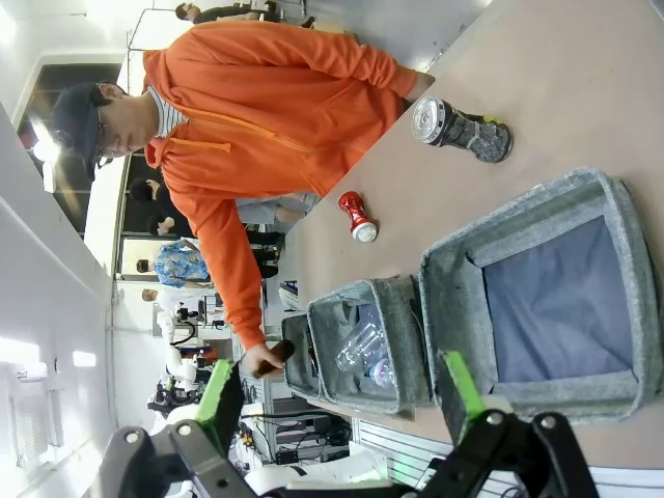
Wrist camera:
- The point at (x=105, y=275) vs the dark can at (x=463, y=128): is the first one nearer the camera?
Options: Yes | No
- No
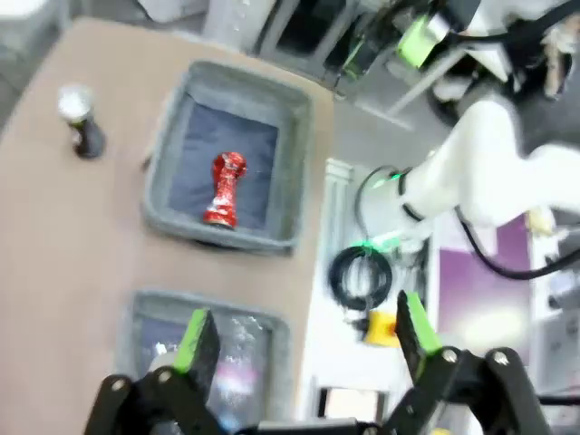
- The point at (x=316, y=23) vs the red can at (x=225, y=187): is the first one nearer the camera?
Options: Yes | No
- No
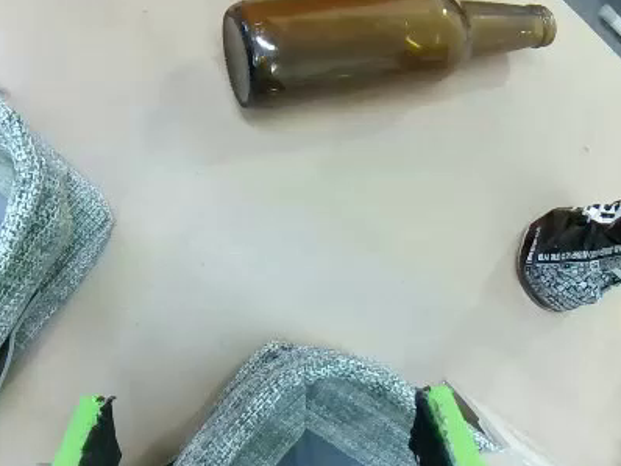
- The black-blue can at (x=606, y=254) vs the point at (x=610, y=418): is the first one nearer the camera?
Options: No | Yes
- Yes
